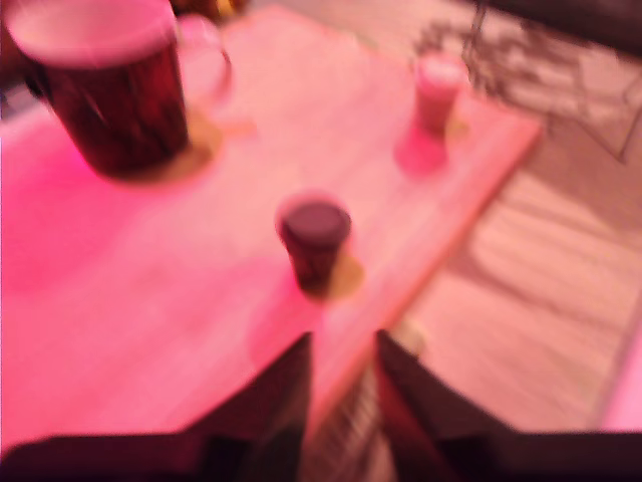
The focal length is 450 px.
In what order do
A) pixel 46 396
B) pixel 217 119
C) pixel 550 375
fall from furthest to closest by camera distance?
pixel 550 375, pixel 217 119, pixel 46 396

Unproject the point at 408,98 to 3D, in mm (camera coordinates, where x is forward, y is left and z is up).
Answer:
(354, -66, 114)

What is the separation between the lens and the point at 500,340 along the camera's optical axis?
1056 mm

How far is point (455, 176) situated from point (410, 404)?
238 mm

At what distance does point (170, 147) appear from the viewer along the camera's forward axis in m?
0.28

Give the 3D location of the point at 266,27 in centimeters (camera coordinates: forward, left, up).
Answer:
(41.6, 5.3, 19.9)

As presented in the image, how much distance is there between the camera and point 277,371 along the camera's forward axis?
0.334ft

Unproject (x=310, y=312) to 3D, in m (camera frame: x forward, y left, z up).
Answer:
(0.228, 0.007, -0.034)

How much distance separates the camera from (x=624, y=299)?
115.2 cm

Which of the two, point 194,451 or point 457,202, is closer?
point 194,451

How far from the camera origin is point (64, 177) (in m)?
0.28

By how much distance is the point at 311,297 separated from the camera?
0.769 feet

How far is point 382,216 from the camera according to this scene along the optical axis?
27.3 centimetres

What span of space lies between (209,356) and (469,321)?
0.97 meters

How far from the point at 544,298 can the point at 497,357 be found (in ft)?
0.75

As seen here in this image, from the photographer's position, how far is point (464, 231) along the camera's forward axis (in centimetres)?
27.5

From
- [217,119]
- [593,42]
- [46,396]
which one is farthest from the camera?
[593,42]

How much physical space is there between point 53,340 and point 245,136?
0.570ft

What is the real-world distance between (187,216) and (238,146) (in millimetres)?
70

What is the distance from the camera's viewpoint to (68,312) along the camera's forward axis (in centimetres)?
22.3

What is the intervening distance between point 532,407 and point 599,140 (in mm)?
1061

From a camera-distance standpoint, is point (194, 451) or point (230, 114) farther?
point (230, 114)

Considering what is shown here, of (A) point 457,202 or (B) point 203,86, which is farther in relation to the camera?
(B) point 203,86
